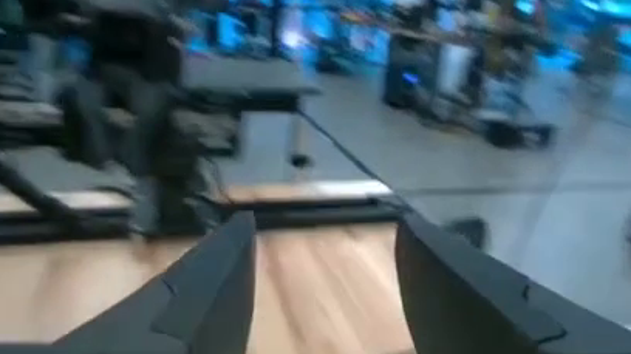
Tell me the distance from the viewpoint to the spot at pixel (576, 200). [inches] Approximately 130.7 inches.
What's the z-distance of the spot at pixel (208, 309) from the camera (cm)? Approximately 6.6 centimetres.
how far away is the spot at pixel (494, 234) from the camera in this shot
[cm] Approximately 276.4 centimetres.
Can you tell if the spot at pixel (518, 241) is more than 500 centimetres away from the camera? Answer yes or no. No.
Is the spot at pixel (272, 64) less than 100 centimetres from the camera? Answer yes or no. No.
